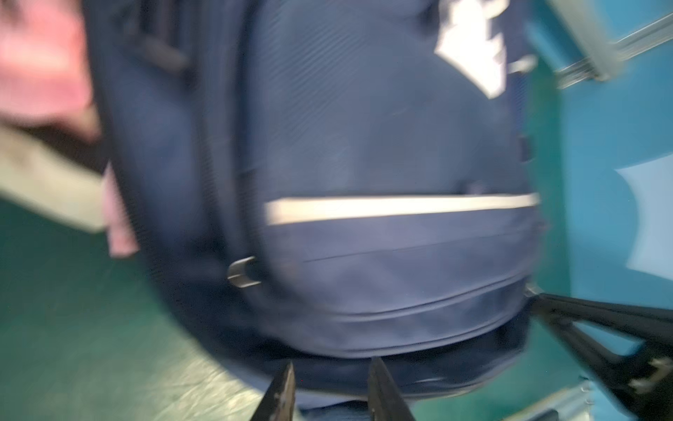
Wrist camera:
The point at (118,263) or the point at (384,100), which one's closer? the point at (384,100)
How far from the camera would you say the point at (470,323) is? 15.6 centimeters
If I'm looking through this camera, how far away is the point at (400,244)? 12.2 centimeters
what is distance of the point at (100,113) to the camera 9.9 centimeters
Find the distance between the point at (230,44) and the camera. 8.7 centimeters
